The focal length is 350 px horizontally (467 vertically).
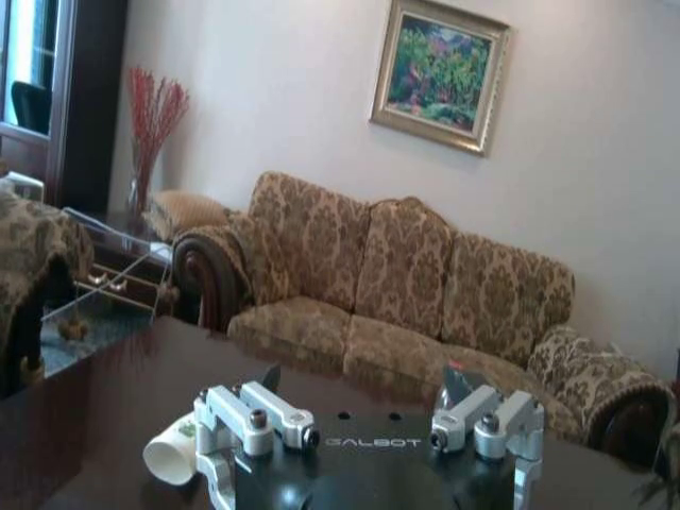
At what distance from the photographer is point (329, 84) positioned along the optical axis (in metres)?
2.41

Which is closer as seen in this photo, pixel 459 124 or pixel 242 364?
pixel 242 364

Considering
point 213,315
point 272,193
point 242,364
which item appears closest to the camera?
point 242,364

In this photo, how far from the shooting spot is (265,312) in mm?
1641

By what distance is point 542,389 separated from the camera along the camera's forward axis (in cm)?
169.1

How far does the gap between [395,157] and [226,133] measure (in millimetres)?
1210

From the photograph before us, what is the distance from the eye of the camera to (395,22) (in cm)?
232.0

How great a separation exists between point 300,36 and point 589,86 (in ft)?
6.42

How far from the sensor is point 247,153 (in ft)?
8.13

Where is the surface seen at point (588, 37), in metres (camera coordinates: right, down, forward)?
(1.599, -1.079, 2.262)

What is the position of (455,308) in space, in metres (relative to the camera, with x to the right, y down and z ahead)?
(0.666, 0.232, 2.084)

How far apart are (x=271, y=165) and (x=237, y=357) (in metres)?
1.61

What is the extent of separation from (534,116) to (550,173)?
0.31 meters

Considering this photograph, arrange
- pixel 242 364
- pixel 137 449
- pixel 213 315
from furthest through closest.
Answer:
pixel 213 315
pixel 242 364
pixel 137 449

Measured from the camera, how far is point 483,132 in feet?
7.72

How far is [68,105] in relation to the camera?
213.1 centimetres

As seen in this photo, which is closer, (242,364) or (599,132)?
(242,364)

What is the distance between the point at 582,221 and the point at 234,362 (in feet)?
7.86

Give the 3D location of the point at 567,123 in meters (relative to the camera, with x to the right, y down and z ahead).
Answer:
(1.498, -0.670, 2.311)

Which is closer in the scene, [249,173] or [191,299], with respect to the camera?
[191,299]

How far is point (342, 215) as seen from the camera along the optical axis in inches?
85.21

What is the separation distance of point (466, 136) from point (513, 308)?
0.92 metres

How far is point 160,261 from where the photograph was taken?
1730mm
